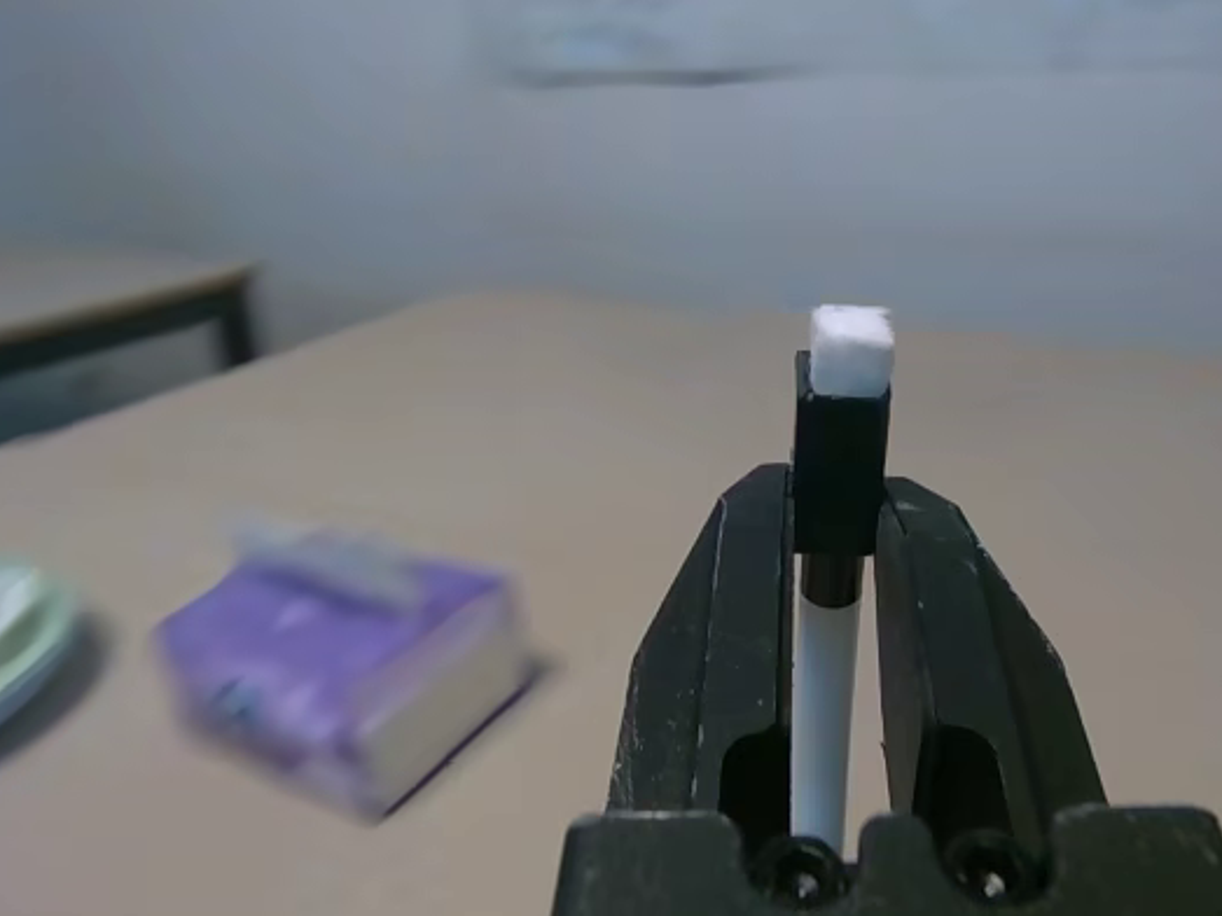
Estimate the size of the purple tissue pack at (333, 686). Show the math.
Actual size ≈ 14.7 cm
Opposite edges: (174, 689), (527, 683)
Apparent size = √((527 - 174)² + (689 - 683)²) = 353 px
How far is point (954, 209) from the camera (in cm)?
140.4
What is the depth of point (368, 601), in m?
0.379
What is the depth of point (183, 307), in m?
1.377
